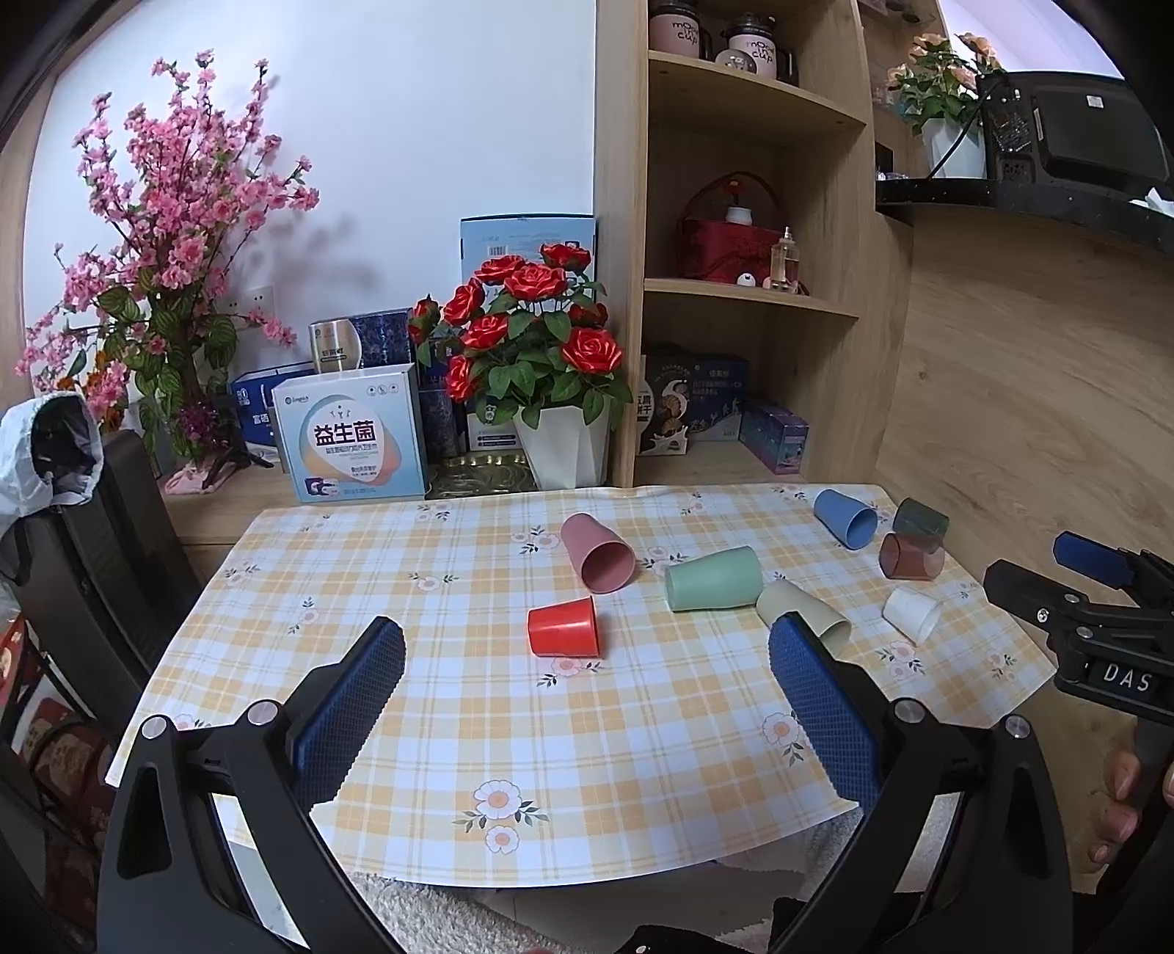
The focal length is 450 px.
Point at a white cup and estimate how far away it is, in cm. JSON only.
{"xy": [910, 613], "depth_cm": 43.1}
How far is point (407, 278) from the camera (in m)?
0.871
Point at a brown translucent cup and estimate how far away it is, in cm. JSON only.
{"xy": [910, 557], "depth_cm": 52.6}
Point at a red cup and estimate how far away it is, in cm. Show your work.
Pixel: (563, 627)
Edge pixels: (558, 603), (567, 658)
Size in the image = sqrt((567 - 558)^2 + (658 - 603)^2) = 56 px
Actual size: about 5.6 cm
Distance from the camera = focal length * actual size / size in the image = 450 * 5.6 / 56 = 45.0 cm
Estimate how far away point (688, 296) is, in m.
0.943
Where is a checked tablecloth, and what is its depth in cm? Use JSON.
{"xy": [439, 704], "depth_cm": 38.8}
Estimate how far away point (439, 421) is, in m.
0.879
